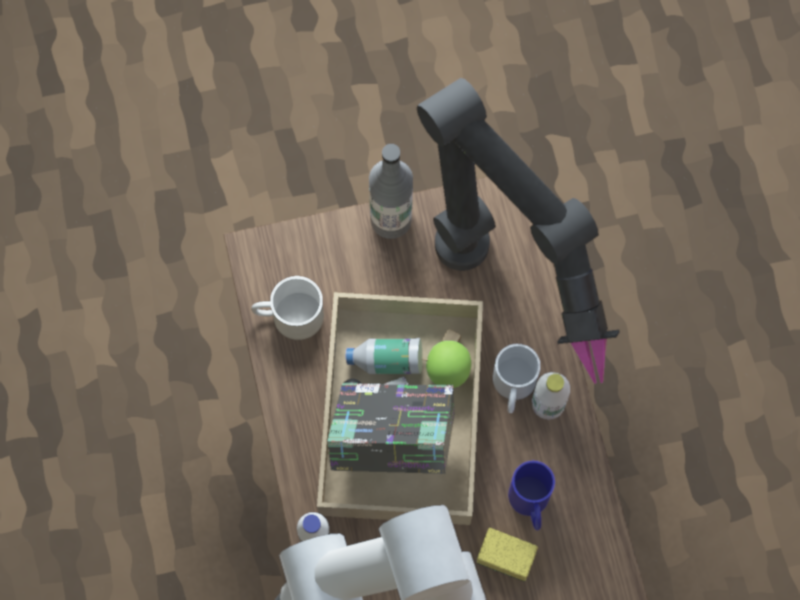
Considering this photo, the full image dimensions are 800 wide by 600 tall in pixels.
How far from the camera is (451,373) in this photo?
294.0 cm

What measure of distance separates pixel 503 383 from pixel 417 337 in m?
0.19

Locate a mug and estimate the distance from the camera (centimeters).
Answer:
[294, 308], 305.3 centimeters

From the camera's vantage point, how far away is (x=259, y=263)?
3.08 m

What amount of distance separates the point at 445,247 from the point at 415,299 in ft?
0.43

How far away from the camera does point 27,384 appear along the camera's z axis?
3.68 m

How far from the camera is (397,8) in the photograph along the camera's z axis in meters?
3.98

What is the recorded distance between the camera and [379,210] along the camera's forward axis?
298.7cm

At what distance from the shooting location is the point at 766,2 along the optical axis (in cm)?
399.1

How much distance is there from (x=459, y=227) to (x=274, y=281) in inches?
14.29

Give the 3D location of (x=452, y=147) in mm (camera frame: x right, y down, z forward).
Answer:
(83, -242, 2715)

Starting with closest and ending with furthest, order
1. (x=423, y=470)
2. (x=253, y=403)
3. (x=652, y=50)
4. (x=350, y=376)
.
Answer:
(x=423, y=470)
(x=350, y=376)
(x=253, y=403)
(x=652, y=50)

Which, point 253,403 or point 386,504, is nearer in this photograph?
point 386,504

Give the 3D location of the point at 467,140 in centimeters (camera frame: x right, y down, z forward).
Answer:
(10.5, -24.9, 266.6)

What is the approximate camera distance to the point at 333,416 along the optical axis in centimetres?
299.0

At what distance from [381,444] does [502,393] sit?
12.23 inches

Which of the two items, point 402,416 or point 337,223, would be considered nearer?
point 402,416

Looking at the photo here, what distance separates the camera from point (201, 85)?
12.841 feet
